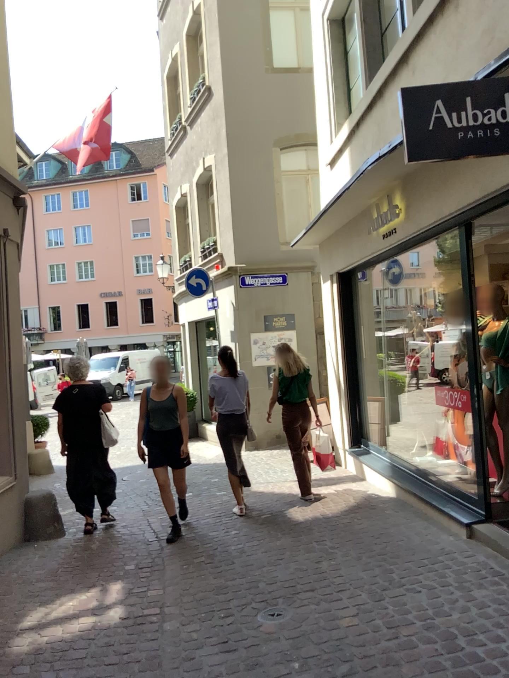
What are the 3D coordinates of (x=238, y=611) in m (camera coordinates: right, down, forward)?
(-0.10, 1.59, 3.27)

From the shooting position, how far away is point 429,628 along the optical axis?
281 centimetres

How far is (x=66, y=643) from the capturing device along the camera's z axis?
2990 millimetres

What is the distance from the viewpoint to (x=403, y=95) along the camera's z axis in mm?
2830

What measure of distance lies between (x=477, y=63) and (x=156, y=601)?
3851 millimetres

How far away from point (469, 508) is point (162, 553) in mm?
2448

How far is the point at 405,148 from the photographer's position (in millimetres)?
2799

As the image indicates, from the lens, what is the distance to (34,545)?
16.2 feet

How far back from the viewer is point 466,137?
2.72 meters

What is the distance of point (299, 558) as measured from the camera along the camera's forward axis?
4.03 meters

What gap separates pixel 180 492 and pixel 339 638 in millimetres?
2335

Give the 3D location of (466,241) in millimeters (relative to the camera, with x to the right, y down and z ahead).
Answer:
(1523, -694, 4070)

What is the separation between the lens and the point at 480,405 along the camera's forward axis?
13.2ft

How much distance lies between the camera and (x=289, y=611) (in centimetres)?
318

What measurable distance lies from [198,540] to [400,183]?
3.40 m

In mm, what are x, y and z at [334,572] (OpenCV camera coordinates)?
(514, 1542, 3695)
